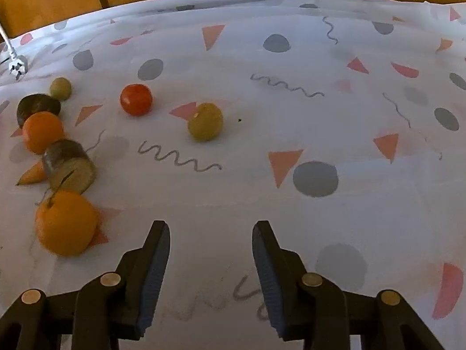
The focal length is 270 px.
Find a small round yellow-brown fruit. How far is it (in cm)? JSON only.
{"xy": [205, 124], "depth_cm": 19.5}
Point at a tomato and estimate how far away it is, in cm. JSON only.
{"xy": [136, 99], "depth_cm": 22.3}
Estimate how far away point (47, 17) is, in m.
0.410
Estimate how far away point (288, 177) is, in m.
0.172
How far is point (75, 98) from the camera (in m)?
0.270
